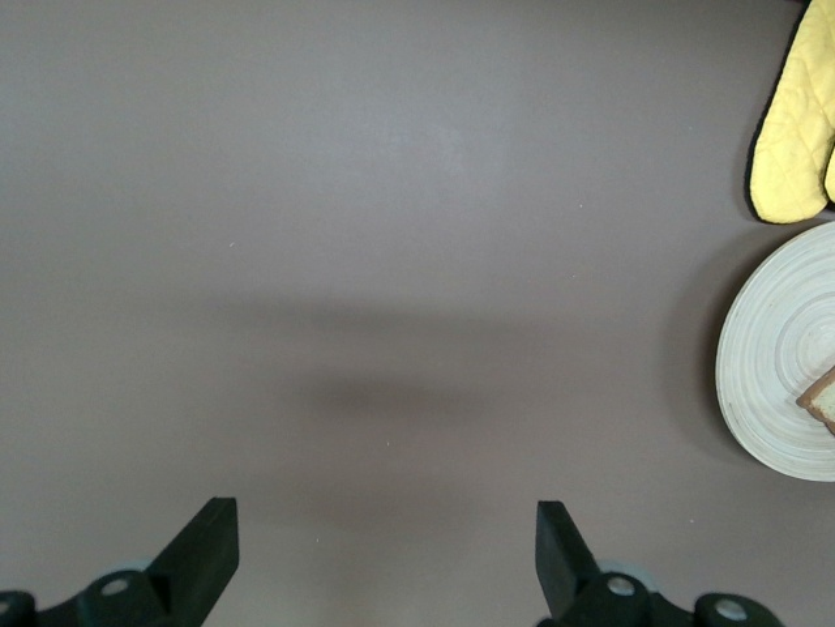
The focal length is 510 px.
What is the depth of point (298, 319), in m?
0.546
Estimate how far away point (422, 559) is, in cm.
61.2
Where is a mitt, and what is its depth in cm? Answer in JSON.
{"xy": [796, 118], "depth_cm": 50.9}
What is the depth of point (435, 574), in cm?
61.7
